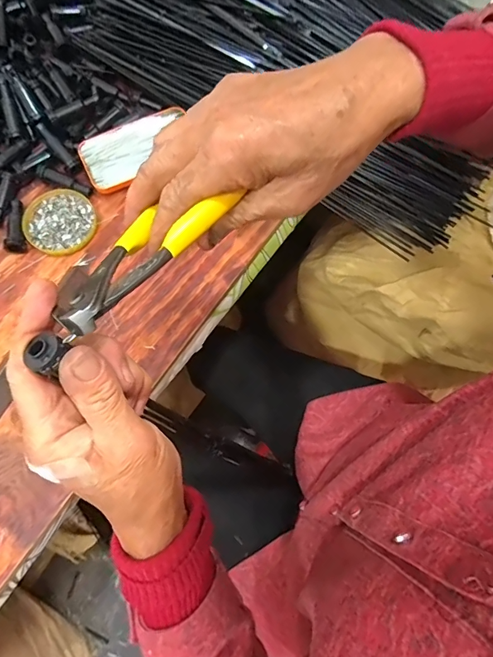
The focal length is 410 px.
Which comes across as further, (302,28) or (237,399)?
(237,399)

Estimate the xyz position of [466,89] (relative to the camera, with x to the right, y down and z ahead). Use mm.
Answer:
(110, -120, 207)

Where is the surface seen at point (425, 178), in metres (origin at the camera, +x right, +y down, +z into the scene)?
(0.226, -0.189, 0.518)

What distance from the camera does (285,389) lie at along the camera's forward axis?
2.178 feet

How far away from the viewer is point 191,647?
0.258 meters

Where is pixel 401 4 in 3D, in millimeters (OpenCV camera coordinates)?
(207, -432, 548)

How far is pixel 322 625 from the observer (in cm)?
24.1

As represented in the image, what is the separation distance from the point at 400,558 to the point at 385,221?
40.4cm

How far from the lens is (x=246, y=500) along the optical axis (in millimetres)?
555

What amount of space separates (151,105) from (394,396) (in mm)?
512

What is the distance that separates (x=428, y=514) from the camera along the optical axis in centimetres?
24.3

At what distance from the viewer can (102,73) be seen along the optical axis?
1.804ft

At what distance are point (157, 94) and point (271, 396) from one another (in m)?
0.465

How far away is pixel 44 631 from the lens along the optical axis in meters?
0.955

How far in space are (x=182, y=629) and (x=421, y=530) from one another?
159mm

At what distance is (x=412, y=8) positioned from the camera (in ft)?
1.819

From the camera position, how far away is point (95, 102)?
52.5 centimetres

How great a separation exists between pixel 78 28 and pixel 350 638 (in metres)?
0.719

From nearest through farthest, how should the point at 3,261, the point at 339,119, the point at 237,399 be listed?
the point at 339,119
the point at 3,261
the point at 237,399

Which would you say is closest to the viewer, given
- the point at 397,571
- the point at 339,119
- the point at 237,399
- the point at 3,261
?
the point at 339,119

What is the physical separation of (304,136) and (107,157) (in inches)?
15.58

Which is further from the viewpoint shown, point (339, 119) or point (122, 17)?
point (122, 17)

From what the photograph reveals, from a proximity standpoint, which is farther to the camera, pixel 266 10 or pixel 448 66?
pixel 266 10
